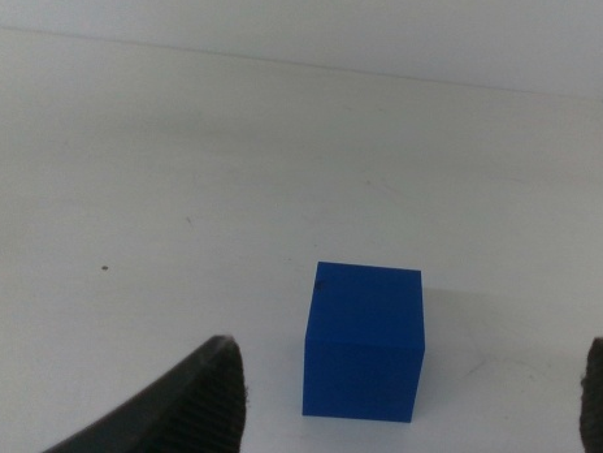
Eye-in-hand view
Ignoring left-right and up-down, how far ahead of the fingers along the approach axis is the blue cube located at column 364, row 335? 10.9 cm.
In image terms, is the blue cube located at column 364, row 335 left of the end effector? Yes.
